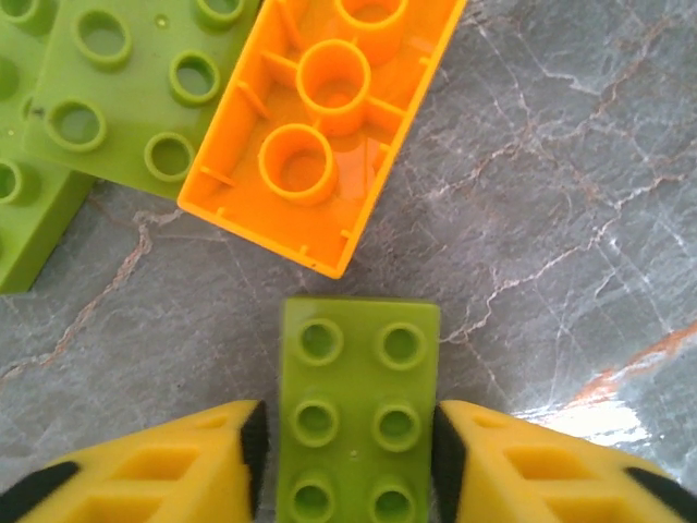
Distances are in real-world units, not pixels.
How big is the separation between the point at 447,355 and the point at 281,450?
41 millimetres

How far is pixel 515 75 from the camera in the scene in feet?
0.307

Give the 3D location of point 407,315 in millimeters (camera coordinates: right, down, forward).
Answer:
(13, 10, 84)

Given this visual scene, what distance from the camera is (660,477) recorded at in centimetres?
6.0

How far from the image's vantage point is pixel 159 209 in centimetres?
9.8

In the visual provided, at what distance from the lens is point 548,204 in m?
0.094

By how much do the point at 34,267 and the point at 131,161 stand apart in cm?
3.8

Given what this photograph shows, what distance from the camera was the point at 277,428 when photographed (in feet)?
0.322

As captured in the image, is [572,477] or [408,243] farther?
[408,243]

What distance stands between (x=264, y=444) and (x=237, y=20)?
0.086m

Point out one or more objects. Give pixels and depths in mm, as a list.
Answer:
- green brick (359,418): 84 mm

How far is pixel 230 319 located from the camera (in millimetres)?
98

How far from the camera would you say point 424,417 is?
3.33 inches

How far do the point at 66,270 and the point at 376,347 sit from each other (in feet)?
0.244

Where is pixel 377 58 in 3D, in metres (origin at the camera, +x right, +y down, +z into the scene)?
(0.007, -0.039, 0.082)

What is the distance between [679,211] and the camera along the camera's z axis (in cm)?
9.3
